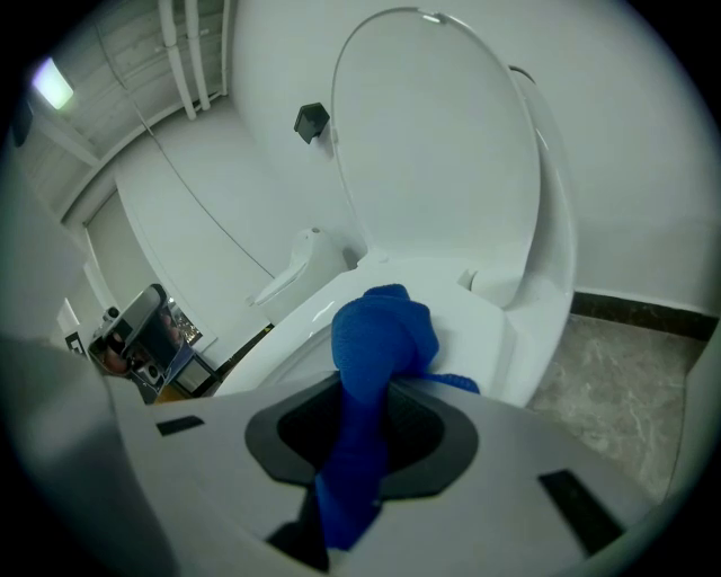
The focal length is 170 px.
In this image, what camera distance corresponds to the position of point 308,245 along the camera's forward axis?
1016mm

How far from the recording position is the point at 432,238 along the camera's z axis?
250 mm

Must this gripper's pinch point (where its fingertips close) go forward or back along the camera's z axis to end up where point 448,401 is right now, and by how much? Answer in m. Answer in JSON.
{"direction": "back", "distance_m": 0.045}

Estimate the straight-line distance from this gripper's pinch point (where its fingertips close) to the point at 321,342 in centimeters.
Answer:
21.8

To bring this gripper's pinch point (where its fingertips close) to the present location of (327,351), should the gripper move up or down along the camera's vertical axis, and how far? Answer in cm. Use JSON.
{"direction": "down", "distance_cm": 6.9}

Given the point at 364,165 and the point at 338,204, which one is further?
the point at 338,204

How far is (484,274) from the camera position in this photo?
0.140 metres

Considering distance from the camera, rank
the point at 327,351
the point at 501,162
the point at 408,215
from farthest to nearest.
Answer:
the point at 327,351 → the point at 408,215 → the point at 501,162

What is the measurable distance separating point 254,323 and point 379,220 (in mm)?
1716

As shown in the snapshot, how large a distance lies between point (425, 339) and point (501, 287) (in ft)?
0.301

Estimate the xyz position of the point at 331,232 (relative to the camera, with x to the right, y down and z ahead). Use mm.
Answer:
(-263, -463, 1368)

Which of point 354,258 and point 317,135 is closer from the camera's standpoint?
point 317,135

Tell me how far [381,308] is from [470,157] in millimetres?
194

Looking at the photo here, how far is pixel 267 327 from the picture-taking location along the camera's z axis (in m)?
1.573

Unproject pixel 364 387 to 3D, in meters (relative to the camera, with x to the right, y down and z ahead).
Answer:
(0.001, 0.055, 0.086)

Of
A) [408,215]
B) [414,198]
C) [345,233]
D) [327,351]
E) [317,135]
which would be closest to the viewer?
[414,198]

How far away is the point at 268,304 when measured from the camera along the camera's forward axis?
0.890 metres

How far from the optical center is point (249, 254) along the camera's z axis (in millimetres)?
1439

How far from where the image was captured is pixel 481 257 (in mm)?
189

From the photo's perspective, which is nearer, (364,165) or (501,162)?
(501,162)

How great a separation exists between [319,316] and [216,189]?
1.871 meters

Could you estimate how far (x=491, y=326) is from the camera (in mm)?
96

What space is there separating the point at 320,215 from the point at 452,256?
1.308 metres

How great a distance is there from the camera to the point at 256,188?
1357mm

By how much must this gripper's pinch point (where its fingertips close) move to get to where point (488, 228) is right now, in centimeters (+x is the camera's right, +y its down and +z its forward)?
(15.7, -12.5, 6.4)

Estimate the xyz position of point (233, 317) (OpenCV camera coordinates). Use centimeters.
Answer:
(-127.6, 28.8, 142.3)

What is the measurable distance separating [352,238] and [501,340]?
1165mm
